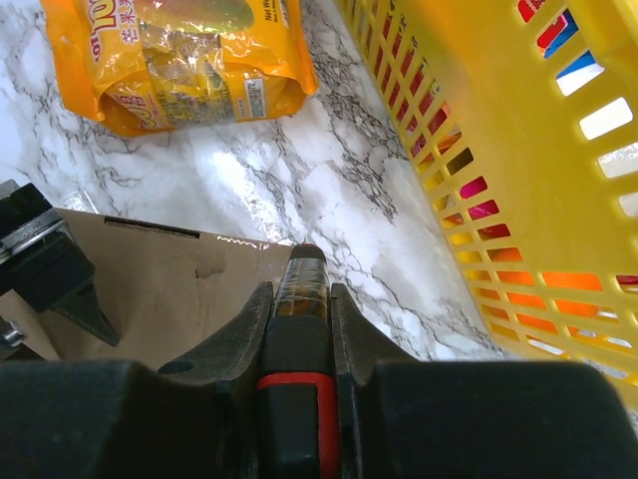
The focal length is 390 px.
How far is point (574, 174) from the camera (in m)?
0.15
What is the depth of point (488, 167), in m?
0.21
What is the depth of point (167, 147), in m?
0.32
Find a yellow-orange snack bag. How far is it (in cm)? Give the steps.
Position in the image: (145, 65)
Opposite edges: (56, 67), (312, 67)
Size in the image = 312 − 56 = 256 px
Actual size ≈ 17.6 cm
Distance = focal length × actual size ÷ size in the image = 390 × 17.6 ÷ 256 = 26.8 cm
